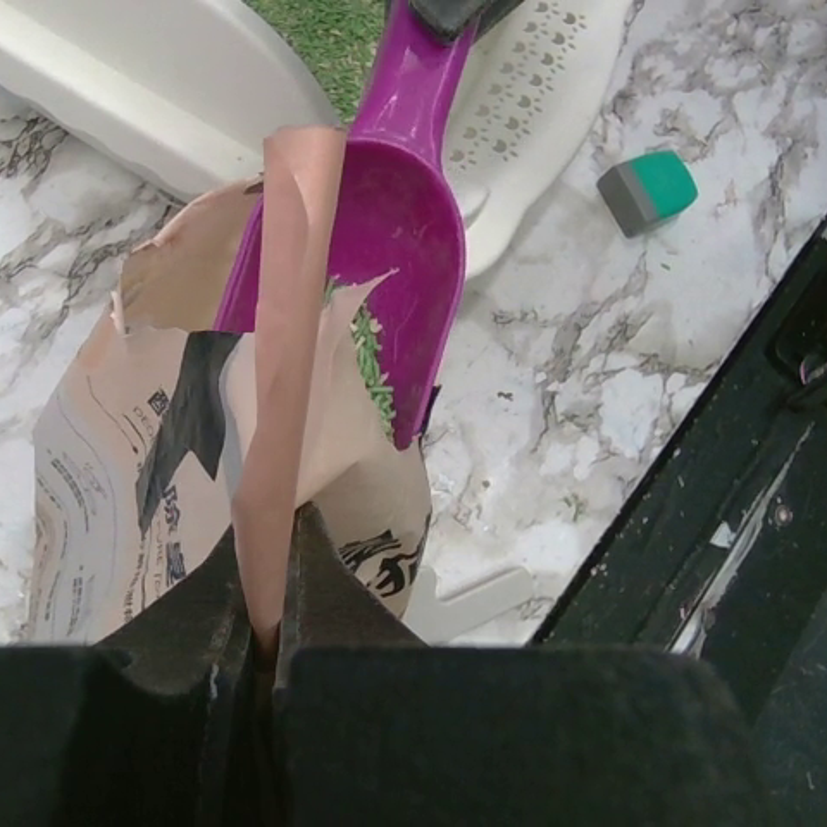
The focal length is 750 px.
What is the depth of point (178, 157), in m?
0.328
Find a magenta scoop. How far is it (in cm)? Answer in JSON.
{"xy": [395, 224], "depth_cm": 19.8}
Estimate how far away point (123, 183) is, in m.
0.407
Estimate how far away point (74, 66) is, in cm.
32.4
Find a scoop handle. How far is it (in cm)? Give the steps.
Pixel: (405, 107)
Edges: (372, 68), (454, 95)
Size in pixels = √((454 - 372)² + (95 - 68)²) = 86 px
Physical size ≈ 2.2 cm
Depth = focal length × physical size / size in pixels = 750 × 2.2 / 86 = 19.2 cm
